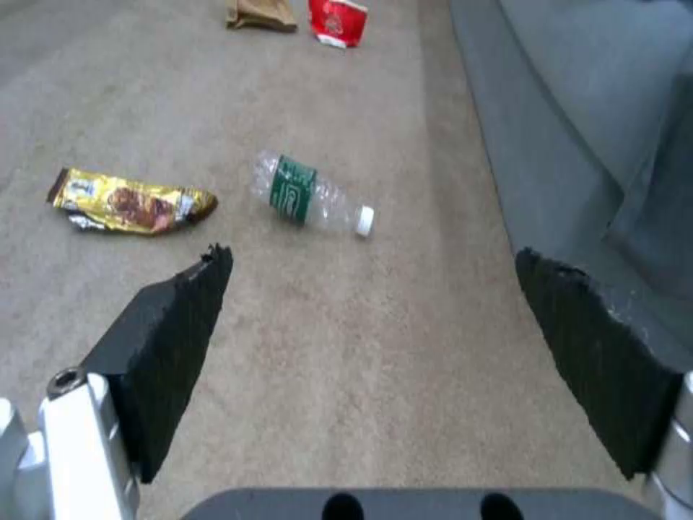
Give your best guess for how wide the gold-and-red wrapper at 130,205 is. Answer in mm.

~71 millimeters

